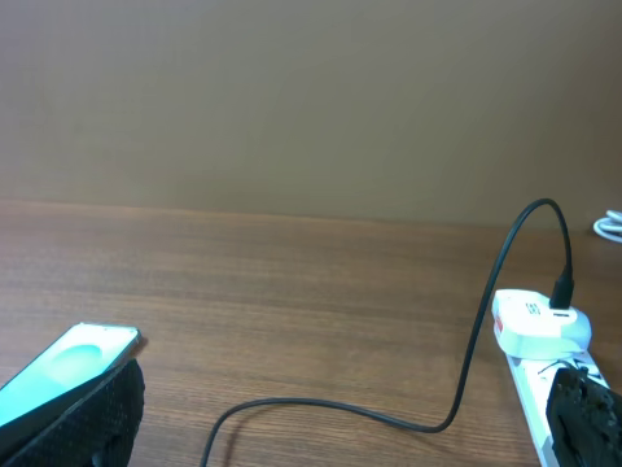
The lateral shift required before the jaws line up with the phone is 22.2 centimeters left.
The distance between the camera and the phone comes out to 36.4 centimeters.
